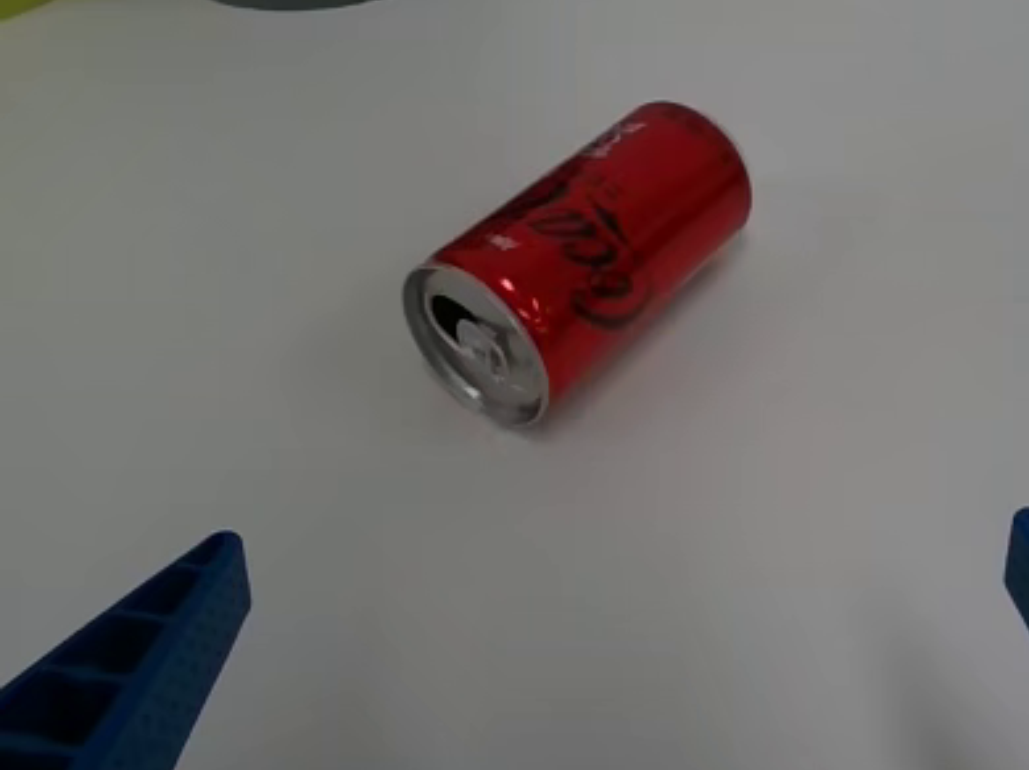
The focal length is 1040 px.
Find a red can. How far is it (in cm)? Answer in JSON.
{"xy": [515, 312], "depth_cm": 25.9}
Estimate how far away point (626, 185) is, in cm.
29.4
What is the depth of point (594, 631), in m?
0.239
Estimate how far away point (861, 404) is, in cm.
29.2
